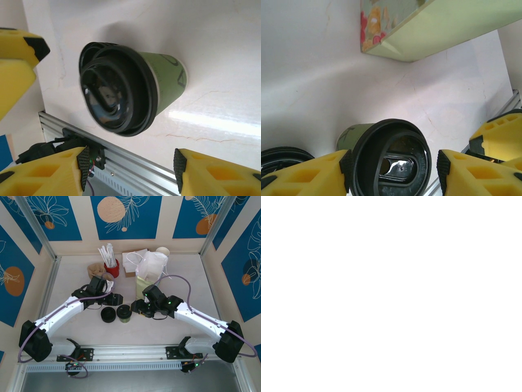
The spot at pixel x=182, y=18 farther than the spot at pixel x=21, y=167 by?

~13.5 cm

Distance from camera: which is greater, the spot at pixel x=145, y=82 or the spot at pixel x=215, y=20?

The spot at pixel x=215, y=20

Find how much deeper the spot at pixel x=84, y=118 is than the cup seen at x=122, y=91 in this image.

~29.1 cm

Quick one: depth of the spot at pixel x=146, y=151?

~30.2 cm

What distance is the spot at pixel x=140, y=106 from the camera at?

~13.2 cm

